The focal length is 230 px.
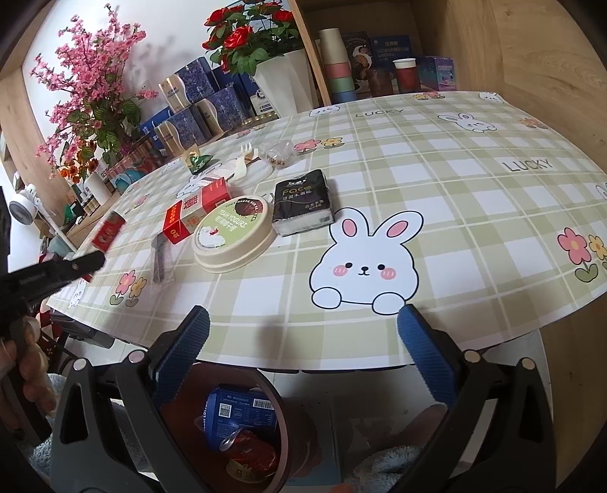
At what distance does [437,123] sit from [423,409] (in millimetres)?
594

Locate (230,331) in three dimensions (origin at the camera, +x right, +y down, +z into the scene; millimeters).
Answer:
(-49, 59, 143)

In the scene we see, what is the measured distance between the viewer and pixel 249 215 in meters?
0.201

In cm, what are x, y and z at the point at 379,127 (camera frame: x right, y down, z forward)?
(11.5, -17.7, 31.3)

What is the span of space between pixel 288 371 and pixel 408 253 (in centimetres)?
10.5

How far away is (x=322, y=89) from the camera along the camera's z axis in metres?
0.496

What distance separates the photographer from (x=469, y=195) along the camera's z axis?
0.162 m

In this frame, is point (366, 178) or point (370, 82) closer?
point (366, 178)

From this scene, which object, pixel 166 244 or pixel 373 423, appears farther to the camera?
pixel 373 423

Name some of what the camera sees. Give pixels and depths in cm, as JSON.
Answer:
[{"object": "yogurt lid", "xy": [233, 237], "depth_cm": 18.4}]

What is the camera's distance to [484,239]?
0.425ft

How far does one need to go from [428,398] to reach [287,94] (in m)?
0.850

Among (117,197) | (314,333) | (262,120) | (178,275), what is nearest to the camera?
(314,333)

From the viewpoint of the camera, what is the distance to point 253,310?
150mm

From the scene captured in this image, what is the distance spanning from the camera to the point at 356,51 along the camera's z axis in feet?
1.788

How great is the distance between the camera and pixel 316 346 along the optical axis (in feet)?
0.394

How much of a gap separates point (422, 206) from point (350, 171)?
3.72 inches

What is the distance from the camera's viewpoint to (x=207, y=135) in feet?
2.575
